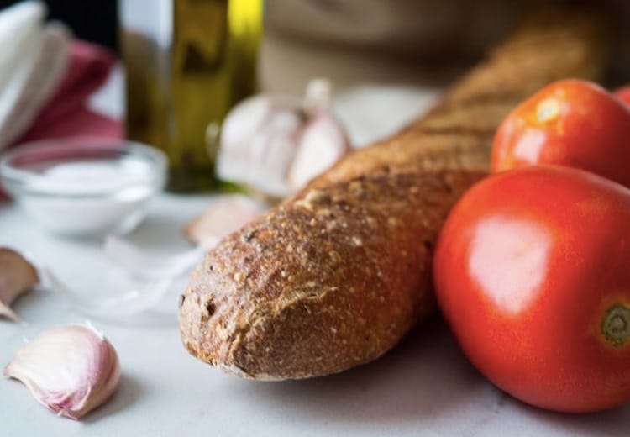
Could you estimate how far the crusty bread loaf is from the camera in cm?
54.1 centimetres
Could you estimate how far the point at x=202, y=159 is from the camera in cm?
72.6 centimetres
Could you estimate how far the point at x=256, y=15 is from the camera in cm?
72.4 centimetres
Could you estimate how far the point at x=216, y=217 is from the camera in cm?
65.4 centimetres
Could you estimate how far the point at x=537, y=277 is from the camera in cm?
49.1 centimetres
Taking depth into account, what's the distance between the point at x=202, y=159 and the crusty bread loaf near x=368, y=224 in cm?
20.9 centimetres
